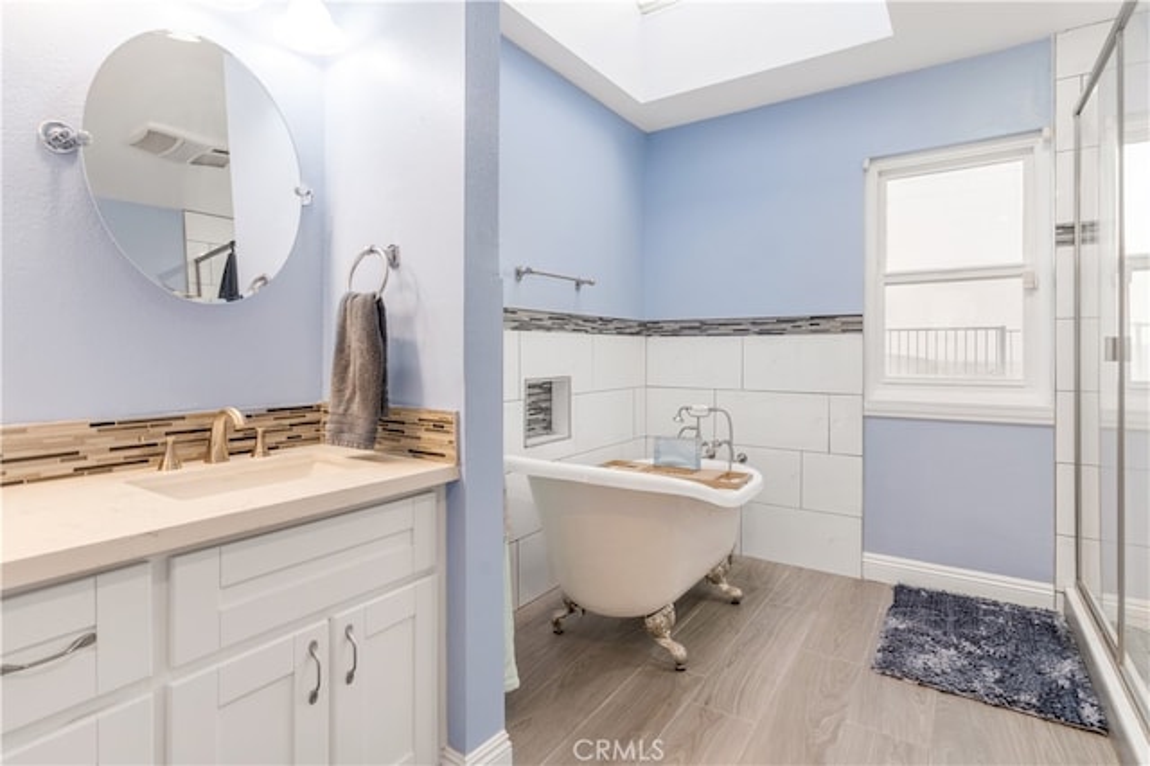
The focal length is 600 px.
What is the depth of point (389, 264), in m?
1.714
